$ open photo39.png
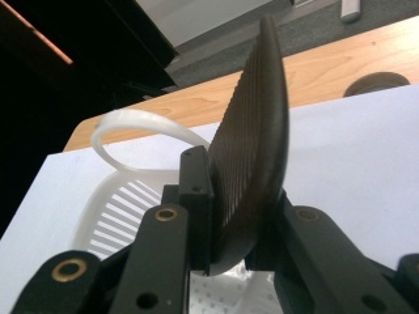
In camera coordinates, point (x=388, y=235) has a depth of 0.18m.
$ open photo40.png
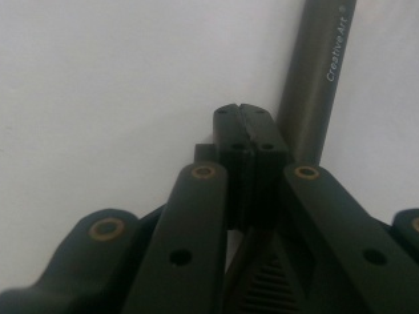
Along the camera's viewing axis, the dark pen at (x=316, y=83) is 0.10m out.
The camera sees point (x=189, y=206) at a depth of 0.07m.
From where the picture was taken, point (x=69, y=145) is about 0.11m away.
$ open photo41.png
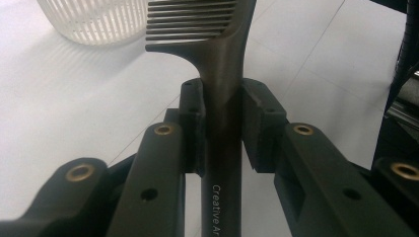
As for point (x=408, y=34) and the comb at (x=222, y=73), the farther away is point (x=408, y=34).
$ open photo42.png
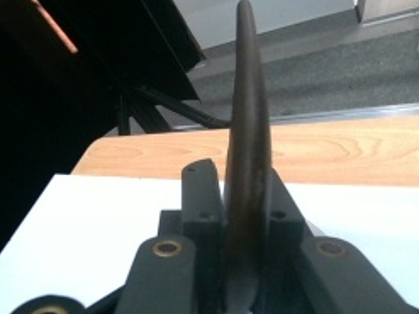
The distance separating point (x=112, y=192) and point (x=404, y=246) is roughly 0.35m.
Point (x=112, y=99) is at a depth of 1.56m.
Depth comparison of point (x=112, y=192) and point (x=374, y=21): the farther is point (x=374, y=21).
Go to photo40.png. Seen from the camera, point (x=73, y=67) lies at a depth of 0.11m.
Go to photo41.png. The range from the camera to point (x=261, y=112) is 0.08m.
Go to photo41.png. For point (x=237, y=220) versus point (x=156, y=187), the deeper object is point (x=237, y=220).
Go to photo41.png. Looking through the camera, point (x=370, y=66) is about 0.30m away.
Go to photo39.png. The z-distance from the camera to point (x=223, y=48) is 1.59m.
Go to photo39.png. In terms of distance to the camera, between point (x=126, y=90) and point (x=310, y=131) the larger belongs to point (x=126, y=90).
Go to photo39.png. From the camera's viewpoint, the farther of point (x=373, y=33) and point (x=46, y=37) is point (x=46, y=37).
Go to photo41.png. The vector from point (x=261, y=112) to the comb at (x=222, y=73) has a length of 0.03m.
